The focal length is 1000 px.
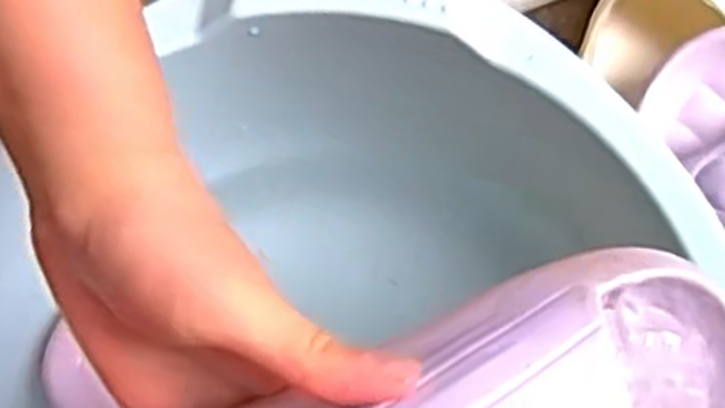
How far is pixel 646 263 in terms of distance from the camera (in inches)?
12.20

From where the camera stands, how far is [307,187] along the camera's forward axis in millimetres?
524

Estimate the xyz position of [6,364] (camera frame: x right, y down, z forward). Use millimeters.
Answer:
(-162, 74, 478)

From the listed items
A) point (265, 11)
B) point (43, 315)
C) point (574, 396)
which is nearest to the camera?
point (574, 396)

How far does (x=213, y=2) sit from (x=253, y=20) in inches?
0.72

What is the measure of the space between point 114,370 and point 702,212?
22.3 centimetres

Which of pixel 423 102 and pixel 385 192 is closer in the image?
pixel 423 102

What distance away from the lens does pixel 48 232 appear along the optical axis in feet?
1.04

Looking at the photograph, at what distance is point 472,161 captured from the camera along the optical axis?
0.47m

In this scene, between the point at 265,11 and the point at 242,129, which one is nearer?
the point at 265,11

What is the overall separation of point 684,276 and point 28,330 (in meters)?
0.31

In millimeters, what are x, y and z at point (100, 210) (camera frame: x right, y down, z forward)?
(-74, 2, 294)

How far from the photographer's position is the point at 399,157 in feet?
1.60

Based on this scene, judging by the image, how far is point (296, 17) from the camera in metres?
0.41

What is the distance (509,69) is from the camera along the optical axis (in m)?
0.40

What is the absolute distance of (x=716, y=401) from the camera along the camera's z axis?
1.045ft

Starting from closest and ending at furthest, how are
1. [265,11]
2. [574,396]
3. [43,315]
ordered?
1. [574,396]
2. [265,11]
3. [43,315]

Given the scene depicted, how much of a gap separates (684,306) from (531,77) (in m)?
0.13

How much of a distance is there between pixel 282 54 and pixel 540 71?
0.11m

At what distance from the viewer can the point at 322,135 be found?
48.7 cm

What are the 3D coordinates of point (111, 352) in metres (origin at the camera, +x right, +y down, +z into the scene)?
(-0.081, 0.048, 0.336)

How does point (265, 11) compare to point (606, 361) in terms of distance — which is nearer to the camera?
point (606, 361)

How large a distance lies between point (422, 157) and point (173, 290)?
218 mm
